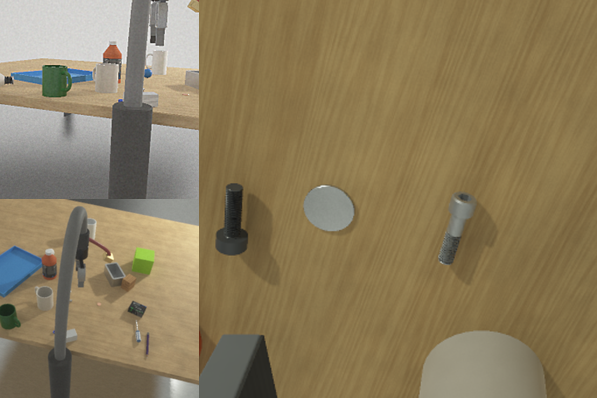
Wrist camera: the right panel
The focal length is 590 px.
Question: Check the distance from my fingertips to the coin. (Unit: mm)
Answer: It's 167 millimetres.

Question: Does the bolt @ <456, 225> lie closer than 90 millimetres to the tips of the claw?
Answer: No.

